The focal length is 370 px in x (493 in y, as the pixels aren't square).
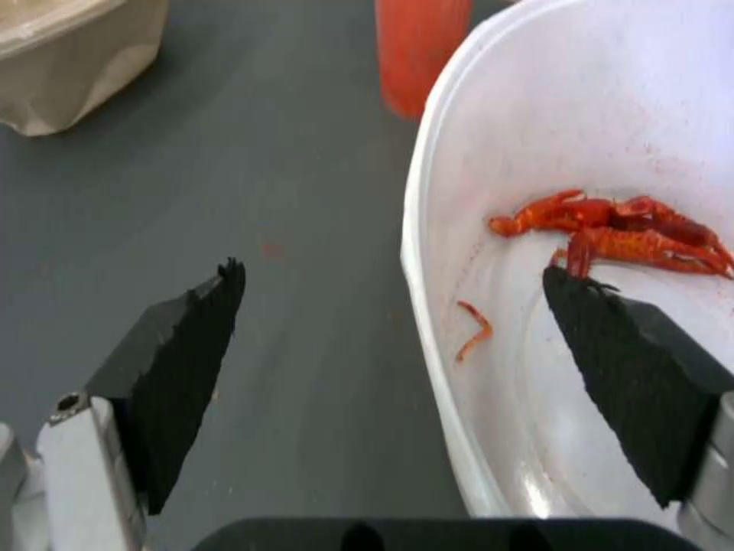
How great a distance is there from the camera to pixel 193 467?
0.17 m

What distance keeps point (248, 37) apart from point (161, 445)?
31.9 cm

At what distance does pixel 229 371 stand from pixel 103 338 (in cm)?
7.6

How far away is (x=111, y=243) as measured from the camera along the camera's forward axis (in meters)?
0.23

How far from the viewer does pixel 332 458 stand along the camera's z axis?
0.17 meters

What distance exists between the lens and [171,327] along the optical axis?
0.09 metres

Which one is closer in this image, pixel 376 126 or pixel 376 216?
pixel 376 216

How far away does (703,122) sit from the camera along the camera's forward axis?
18.6cm

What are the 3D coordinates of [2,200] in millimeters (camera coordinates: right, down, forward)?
(-251, -39, 252)

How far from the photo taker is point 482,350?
0.19 m

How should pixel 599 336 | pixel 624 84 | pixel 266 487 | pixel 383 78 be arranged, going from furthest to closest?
pixel 383 78, pixel 624 84, pixel 266 487, pixel 599 336

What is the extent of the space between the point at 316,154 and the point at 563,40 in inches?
6.12

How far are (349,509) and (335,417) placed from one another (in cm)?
3.2

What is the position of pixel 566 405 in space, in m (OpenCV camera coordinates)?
(0.095, 0.047, 0.180)

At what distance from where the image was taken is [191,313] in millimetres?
92

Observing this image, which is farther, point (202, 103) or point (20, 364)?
point (202, 103)

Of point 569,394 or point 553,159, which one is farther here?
point 553,159

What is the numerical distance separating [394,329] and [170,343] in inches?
5.21

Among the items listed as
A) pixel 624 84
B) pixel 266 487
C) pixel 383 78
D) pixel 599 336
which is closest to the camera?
pixel 599 336

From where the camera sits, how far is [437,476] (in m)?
0.17

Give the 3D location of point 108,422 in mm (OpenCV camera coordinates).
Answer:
(-48, 20, 67)

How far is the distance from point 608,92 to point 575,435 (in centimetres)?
13.1

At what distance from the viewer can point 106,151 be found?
0.27 meters
